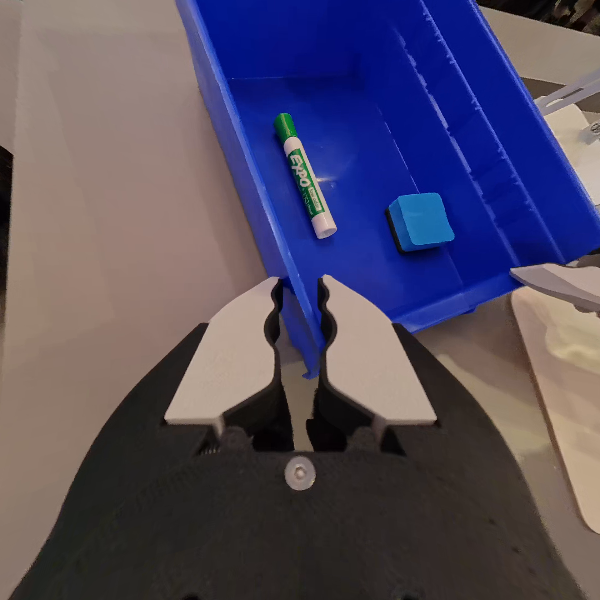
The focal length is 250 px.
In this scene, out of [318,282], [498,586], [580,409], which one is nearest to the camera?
[498,586]

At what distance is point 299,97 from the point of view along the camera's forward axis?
0.847 ft

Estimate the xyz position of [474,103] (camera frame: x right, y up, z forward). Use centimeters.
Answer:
(14.0, 15.8, 20.3)

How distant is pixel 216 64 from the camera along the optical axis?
13.2 centimetres

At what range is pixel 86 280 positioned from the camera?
0.579ft

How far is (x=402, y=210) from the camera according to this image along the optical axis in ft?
0.742

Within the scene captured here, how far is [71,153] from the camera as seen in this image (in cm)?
19.4

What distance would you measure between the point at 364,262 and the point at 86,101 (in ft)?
0.881

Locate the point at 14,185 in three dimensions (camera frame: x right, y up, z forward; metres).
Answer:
(-0.203, 0.081, 0.179)

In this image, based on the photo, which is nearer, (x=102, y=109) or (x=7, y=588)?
(x=7, y=588)

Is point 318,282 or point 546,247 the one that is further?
point 546,247

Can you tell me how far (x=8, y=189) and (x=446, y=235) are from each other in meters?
0.380

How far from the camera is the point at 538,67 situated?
1.283ft

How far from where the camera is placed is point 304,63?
25.6 cm

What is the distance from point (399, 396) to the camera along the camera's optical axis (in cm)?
6.8

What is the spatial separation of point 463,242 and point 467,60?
14.2 cm

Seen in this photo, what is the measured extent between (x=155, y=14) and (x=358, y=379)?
0.377 meters

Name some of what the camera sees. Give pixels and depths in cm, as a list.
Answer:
- table (113, 227): 18.9 cm
- white whiteboard (565, 373): 25.8 cm
